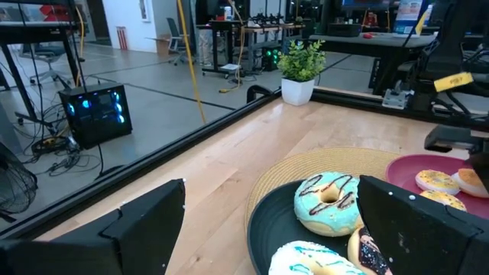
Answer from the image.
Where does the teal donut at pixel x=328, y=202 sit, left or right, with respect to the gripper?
Horizontally, the teal donut at pixel x=328, y=202 is offset from the gripper to the right.

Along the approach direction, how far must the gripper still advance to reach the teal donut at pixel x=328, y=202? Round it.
Counting only the direction the gripper points, the teal donut at pixel x=328, y=202 is ahead of the jaw tips by 14 cm.

